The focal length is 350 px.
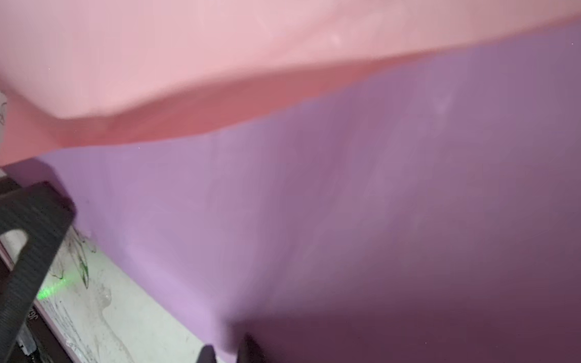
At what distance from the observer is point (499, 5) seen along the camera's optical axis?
0.040m

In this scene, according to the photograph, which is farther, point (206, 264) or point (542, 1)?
point (206, 264)

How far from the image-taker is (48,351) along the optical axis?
245mm

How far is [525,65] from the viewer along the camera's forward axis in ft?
0.136

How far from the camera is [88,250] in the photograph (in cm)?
14.2

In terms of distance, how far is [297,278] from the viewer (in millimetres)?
74

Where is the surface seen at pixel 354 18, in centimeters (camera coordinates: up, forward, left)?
(1.9, 4.5, -0.8)

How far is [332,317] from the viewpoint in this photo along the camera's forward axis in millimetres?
74

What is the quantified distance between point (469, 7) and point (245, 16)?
28 mm

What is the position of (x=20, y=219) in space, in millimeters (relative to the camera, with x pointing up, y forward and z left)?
(-11, 94, 83)

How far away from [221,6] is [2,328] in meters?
0.114

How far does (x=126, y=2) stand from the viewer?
60mm

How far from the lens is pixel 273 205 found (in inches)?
2.65

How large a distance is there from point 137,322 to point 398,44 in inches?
5.57

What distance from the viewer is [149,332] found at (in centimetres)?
13.5

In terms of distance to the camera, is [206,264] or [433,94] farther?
[206,264]

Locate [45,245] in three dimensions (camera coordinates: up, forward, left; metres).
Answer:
(-0.019, 0.099, 0.078)

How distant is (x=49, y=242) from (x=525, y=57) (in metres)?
0.121

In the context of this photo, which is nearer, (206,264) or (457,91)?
(457,91)

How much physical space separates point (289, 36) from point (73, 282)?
0.612ft

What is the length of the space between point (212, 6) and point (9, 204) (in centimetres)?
8.8
